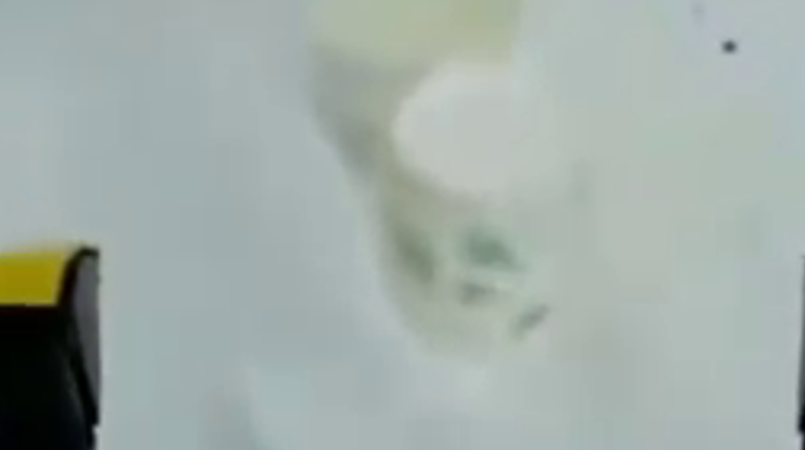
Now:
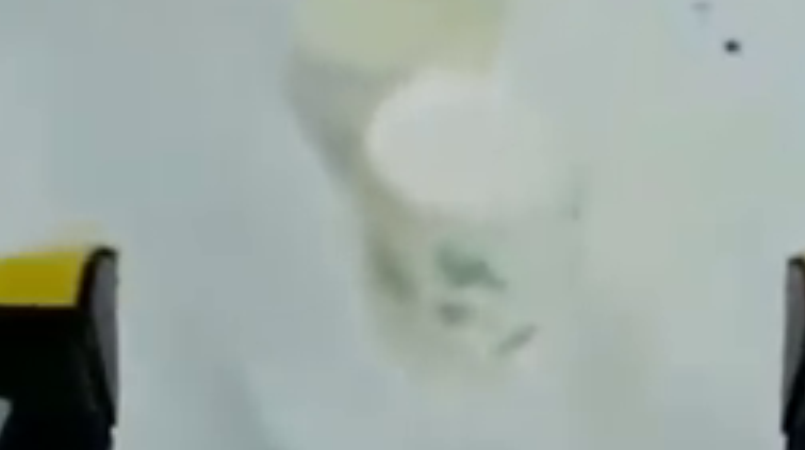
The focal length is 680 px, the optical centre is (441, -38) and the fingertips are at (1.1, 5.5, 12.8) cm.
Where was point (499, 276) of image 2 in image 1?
[518, 258]
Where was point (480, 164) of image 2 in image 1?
[500, 151]
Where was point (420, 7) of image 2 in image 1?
[434, 8]
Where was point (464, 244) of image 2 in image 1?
[487, 226]
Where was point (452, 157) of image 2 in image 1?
[475, 145]
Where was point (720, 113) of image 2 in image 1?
[717, 111]
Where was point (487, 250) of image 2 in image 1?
[508, 233]
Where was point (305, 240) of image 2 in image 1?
[324, 231]
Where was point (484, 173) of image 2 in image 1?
[506, 160]
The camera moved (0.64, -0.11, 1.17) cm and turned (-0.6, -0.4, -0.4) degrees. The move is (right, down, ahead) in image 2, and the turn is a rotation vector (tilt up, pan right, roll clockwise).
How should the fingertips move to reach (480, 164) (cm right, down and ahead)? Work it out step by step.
Same point in image 1: (500, 151)
Lens distortion: small
Without the rotation = (500, 151) rotated by (0.6, 0.4, 0.4) degrees = (503, 144)
Disparity in x = 503 − 480 = 23 px
Pixels from centre = 503 − 441 = 62 px
Depth = (focal length × move right − pixels from centre × move ahead) ÷ disparity = (680 × 0.64 − 62 × 1.17) ÷ 23 = (435.2 − 72.54) ÷ 23 = 362.66 ÷ 23 = 15.8 cm
Right of the camera = (x − centre x) × depth ÷ focal length = (480 − 441) × 15.8 ÷ 680 = 0.9 cm
Down from the camera = (y − centre y) × depth ÷ focal length = (164 − (-38)) × 15.8 ÷ 680 = 4.7 cm
From the fingertips = (right, down, depth) − fingertips = (0.9, 4.7, 15.8) − (1.1, 5.5, 12.8) = (-0.2, -0.8, 3.0) cm
If I closed now, would that point be between the fingertips? no
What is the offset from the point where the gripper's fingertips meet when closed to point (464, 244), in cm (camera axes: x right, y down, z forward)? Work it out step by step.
Same point in image 1: (487, 226)
Lens distortion: significant, but it mostly cancels in the depth
Without the rotation = (487, 226) rotated by (0.6, 0.4, 0.4) degrees = (490, 218)
Disparity in x = 490 − 464 = 26 px
Pixels from centre = 490 − 441 = 49 px
Depth = (focal length × move right − pixels from centre × move ahead) ÷ disparity = (680 × 0.64 − 49 × 1.17) ÷ 26 = (435.2 − 57.33) ÷ 26 = 377.87 ÷ 26 = 14.5 cm
Right of the camera ≈ 0.5 cm
Down from the camera ≈ 6.4 cm
From the fingertips = (right, down, depth) − fingertips = (0.5, 6.4, 14.5) − (1.1, 5.5, 12.8) = (-0.6, 0.9, 1.7) cm
If I closed now, would that point be between the fingertips? no
